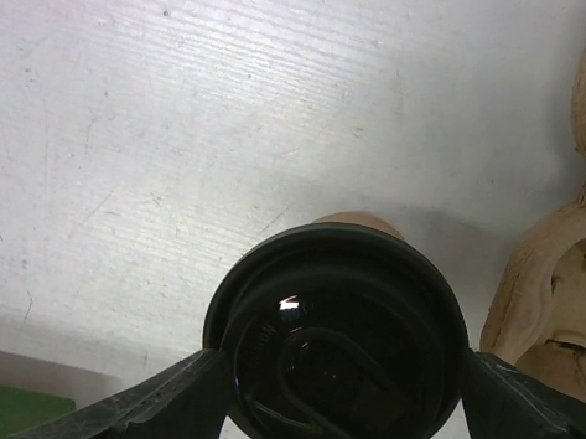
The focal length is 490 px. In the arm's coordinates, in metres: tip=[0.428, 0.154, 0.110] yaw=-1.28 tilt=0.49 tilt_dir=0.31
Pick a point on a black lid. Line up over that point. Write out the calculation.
Black lid: at (338, 324)
Where the gripper would land: (335, 337)
Error right in the picture ≈ 0.001 m
Error up in the picture ≈ 0.006 m
Picture right, in the arm's axes = (cos(yaw), sin(yaw)) = (cos(-1.28), sin(-1.28)) = (0.287, -0.958)
Picture up, in the arm's axes = (-sin(yaw), cos(yaw)) = (0.958, 0.287)
Move = error right * picture right + error up * picture up = 0.001 * (0.287, -0.958) + 0.006 * (0.958, 0.287) = (0.006, 0.001) m
Target = tip + move = (0.428, 0.154) + (0.006, 0.001) = (0.434, 0.155) m
Distance to move = sqrt(0.006^2 + 0.001^2) = 0.006 m
Lined up already (within 0.02 m)? 0.006 < 0.02, so yes
